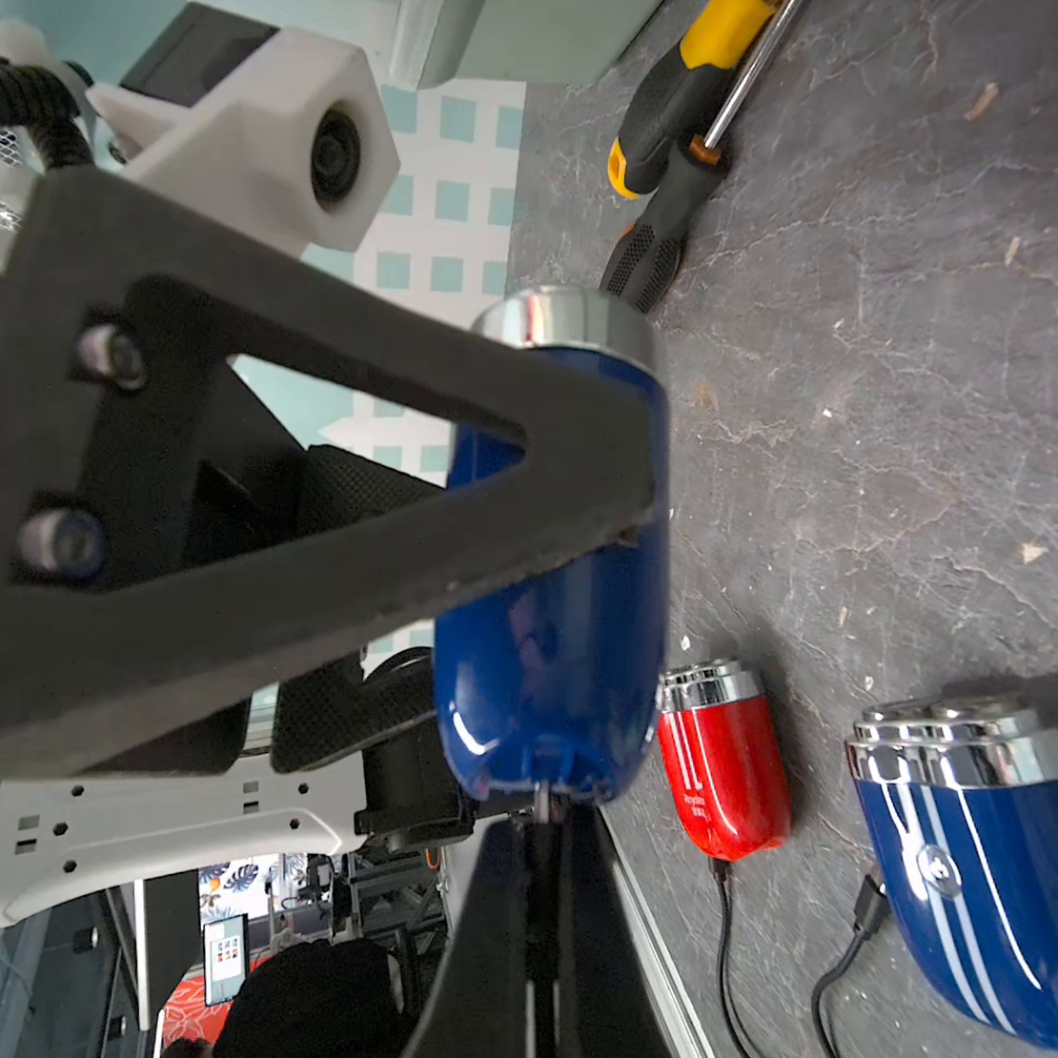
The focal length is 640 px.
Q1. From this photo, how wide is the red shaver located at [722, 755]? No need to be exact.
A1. Roughly 5 centimeters.

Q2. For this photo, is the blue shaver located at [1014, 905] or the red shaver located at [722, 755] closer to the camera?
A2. The blue shaver.

